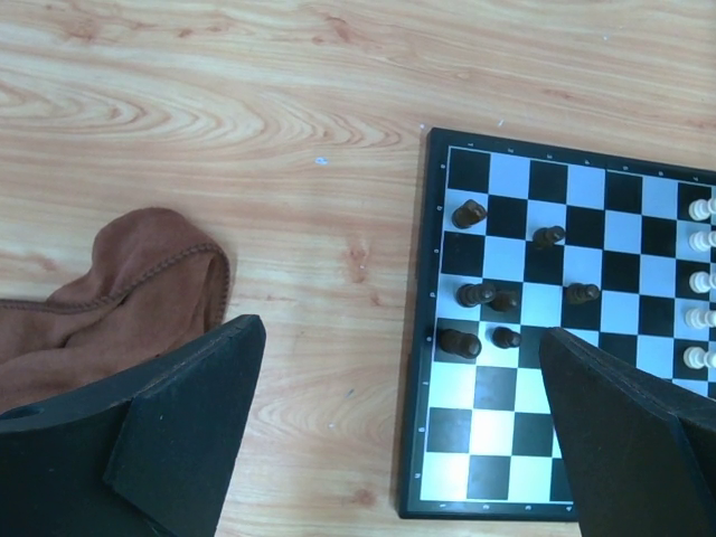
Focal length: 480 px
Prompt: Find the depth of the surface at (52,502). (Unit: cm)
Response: Approximately 6.6 centimeters.

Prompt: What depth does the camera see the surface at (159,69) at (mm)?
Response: Approximately 362 millimeters.

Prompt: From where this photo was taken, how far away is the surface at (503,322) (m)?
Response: Approximately 0.345 meters.

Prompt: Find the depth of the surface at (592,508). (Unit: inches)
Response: Approximately 4.0 inches.

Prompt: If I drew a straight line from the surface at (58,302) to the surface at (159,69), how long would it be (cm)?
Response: Approximately 17.6 centimeters.

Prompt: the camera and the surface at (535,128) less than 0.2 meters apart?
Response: No.

